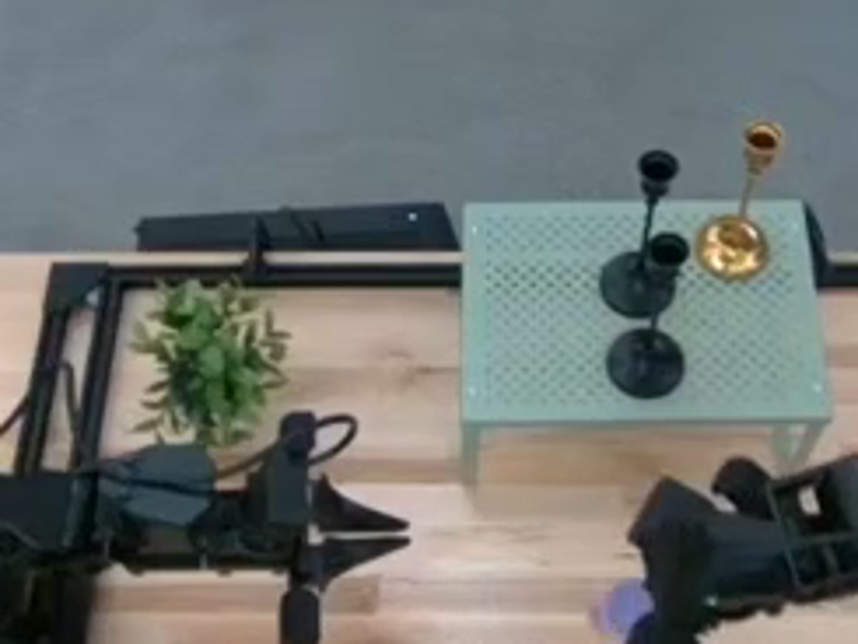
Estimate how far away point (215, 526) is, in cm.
80.9
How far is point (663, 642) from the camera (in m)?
0.784
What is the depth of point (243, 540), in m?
0.776
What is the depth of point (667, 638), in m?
0.786
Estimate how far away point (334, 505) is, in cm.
83.3
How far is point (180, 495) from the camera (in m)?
0.749
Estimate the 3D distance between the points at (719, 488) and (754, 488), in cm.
2.8
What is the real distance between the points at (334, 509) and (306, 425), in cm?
6.8
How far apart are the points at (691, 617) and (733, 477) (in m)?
0.115
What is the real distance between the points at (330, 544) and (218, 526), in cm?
8.2
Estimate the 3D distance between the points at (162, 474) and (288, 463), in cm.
12.8
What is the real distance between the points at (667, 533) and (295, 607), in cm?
26.8
